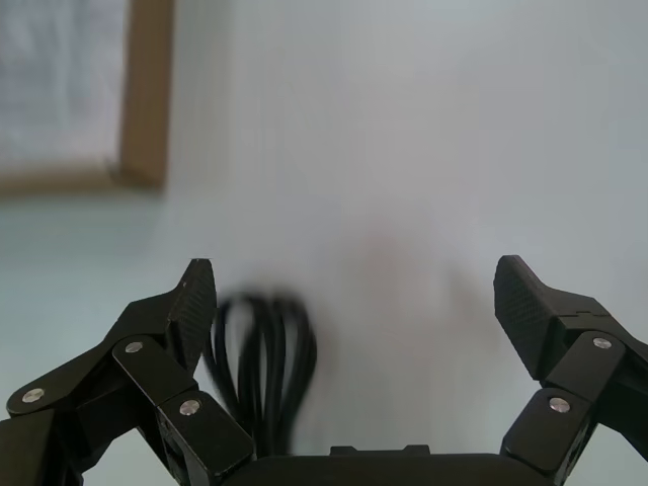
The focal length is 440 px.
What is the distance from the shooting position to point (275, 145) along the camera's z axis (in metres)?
0.265

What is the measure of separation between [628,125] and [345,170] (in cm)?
15.6

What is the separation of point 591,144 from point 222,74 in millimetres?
219

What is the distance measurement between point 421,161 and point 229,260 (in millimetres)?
125

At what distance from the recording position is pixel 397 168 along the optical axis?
0.253 metres

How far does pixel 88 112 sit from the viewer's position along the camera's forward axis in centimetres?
29.2

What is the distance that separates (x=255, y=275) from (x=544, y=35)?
0.216m

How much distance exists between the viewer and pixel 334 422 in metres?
0.237

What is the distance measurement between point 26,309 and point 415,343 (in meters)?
0.243

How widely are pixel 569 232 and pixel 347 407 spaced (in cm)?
15.2

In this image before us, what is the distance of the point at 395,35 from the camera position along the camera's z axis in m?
0.264

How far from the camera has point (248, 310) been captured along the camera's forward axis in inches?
9.80

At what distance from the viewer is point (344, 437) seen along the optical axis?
0.768 feet

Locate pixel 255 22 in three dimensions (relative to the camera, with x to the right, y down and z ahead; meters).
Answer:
(-0.043, -0.138, 0.276)

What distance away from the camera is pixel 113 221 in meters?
0.279

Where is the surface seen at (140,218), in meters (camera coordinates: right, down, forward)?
(-0.115, -0.016, 0.276)

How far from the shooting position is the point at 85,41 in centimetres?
29.7

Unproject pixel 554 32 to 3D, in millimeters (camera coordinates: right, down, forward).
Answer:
(132, -121, 252)
